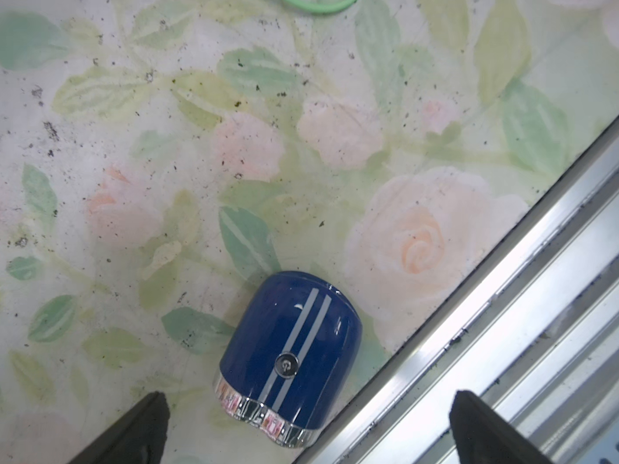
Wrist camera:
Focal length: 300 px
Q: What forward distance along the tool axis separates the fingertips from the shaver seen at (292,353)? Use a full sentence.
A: Looking down the gripper's axis, the fingertips are behind the shaver seen at (292,353) by 2.7 cm.
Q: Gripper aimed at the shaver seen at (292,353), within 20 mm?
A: Yes.
